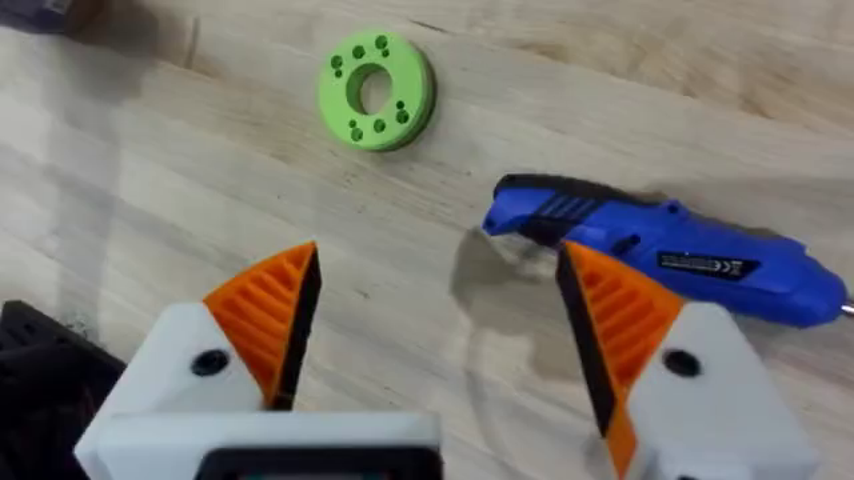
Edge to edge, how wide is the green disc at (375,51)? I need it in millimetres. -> 90 mm
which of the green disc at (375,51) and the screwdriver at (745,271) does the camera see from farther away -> The green disc
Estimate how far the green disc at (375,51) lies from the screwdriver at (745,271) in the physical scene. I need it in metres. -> 0.278 m
